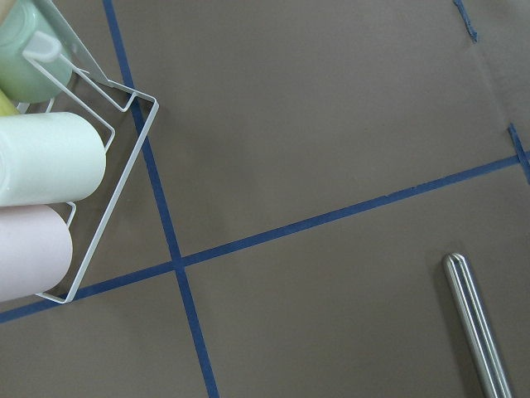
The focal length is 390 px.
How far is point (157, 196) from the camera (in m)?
0.405
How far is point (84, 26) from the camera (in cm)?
43.0
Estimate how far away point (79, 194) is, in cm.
30.7
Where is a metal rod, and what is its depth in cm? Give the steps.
Position in the image: (459, 274)
Edge pixels: (465, 330), (487, 323)
Size in pixels = √((487 − 465)² + (330 − 323)²) = 23 px
True size ≈ 2.4 cm
Distance from the camera = focal length × true size ÷ size in pixels = 390 × 2.4 ÷ 23 = 40.7 cm
